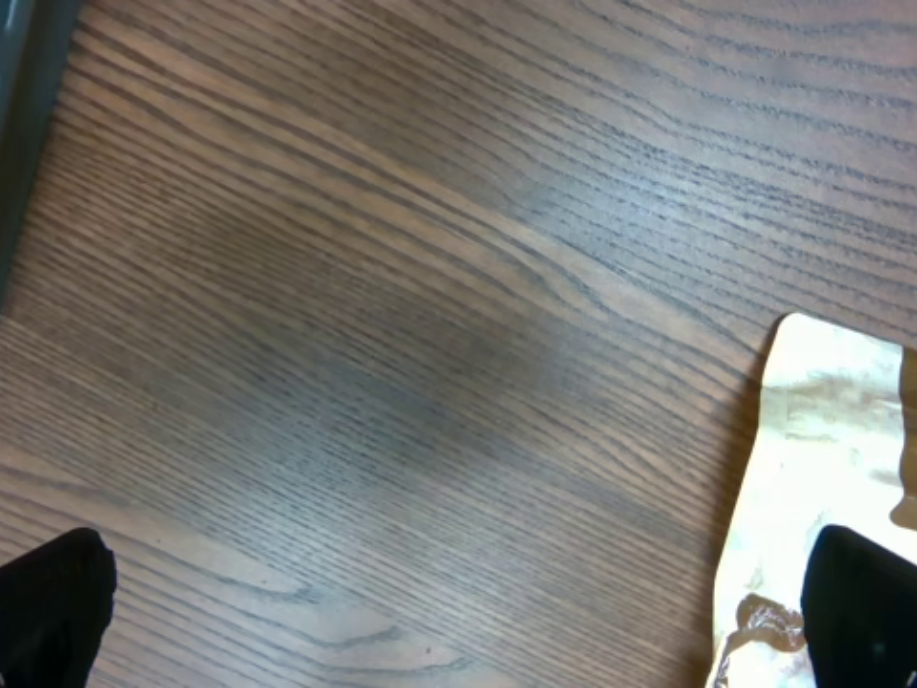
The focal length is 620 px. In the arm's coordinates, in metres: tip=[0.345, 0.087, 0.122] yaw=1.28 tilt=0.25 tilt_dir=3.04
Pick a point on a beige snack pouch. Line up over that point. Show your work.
Beige snack pouch: pixel (900, 442)
Where the gripper would land: (454, 364)
Offset right in the picture: about 0.161 m
Offset up in the picture: about -0.024 m
Picture right, in the arm's axes = (cos(yaw), sin(yaw)) = (cos(1.28), sin(1.28)) = (0.287, 0.958)
Picture up, in the arm's axes = (-sin(yaw), cos(yaw)) = (-0.958, 0.287)
Move = offset right * picture right + offset up * picture up = 0.161 * (0.287, 0.958) + (-0.024) * (-0.958, 0.287) = (0.069, 0.147) m
New position = tip + move = (0.345, 0.087) + (0.069, 0.147) = (0.414, 0.234) m
Distance to move = sqrt(0.069^2 + 0.147^2) = 0.162 m
Lined up already (within 0.02 m)? 0.162 >= 0.02, so no
